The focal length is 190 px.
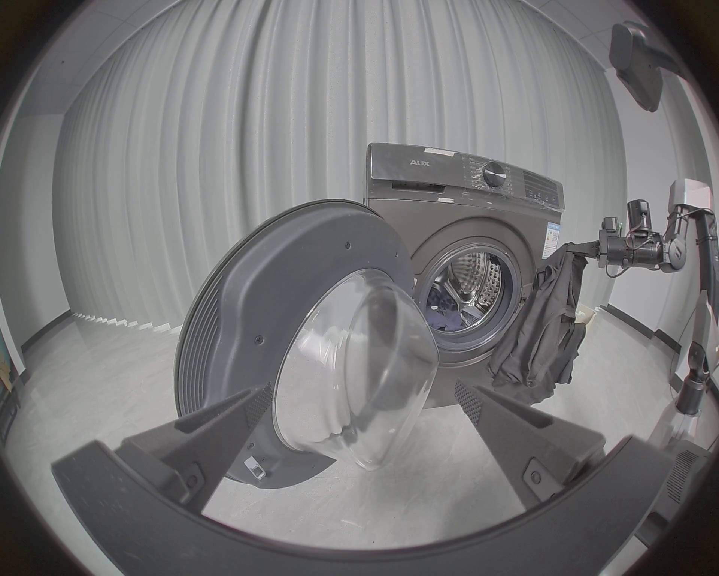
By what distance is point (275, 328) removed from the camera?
0.153 metres

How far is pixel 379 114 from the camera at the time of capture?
0.717m

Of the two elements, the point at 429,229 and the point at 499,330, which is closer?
the point at 429,229

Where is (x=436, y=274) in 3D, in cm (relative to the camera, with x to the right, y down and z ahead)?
(19.1, -3.3, 46.2)

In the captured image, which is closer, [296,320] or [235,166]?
[296,320]

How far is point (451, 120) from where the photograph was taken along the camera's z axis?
2.431 feet

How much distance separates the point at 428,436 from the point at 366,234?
70.0 centimetres

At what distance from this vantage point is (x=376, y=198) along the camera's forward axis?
15.61 inches

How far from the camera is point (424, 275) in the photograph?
46.7 centimetres

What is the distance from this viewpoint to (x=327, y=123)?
73.3cm

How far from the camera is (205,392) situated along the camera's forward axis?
4.88 inches

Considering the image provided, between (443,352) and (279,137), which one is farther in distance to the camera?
(279,137)

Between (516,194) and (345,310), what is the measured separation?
505mm

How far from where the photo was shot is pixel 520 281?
47.4 cm

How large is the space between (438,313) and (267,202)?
36.41 inches

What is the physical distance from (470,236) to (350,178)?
2.130ft

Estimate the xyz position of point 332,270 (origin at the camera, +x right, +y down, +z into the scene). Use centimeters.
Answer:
(-2.7, -1.7, 19.7)
